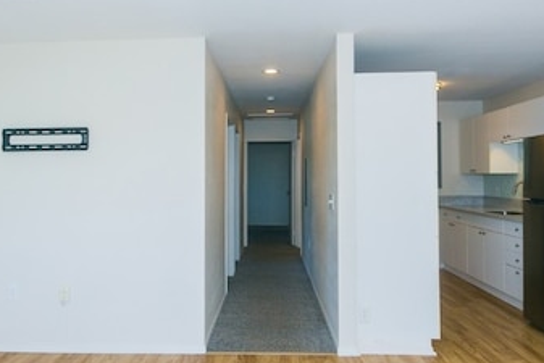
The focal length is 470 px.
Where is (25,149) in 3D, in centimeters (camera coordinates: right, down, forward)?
(-190, -25, 343)

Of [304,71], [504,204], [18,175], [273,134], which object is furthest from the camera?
[273,134]

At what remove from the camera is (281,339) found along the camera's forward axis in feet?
12.4

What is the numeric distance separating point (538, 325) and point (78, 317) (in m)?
3.73

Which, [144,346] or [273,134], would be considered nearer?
[144,346]

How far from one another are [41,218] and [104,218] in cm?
50

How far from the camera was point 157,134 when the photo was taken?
138 inches

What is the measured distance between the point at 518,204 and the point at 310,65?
10.6 feet

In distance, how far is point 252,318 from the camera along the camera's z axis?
169 inches

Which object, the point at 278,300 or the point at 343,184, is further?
the point at 278,300

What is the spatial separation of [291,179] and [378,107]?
17.4 ft

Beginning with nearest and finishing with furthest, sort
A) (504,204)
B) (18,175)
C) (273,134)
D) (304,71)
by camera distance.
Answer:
(18,175) → (304,71) → (504,204) → (273,134)

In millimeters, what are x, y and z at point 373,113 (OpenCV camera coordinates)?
(744, -515, 3536)

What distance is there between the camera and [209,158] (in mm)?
3712

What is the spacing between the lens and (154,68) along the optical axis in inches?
137

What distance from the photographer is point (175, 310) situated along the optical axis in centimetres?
352

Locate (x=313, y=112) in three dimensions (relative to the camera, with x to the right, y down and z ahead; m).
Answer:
(0.45, -0.80, 5.31)

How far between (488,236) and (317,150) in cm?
202

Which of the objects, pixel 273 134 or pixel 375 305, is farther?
pixel 273 134

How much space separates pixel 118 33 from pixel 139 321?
215 centimetres

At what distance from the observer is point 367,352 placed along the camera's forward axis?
3559 millimetres

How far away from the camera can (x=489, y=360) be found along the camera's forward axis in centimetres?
350

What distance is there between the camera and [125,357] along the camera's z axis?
11.3 ft
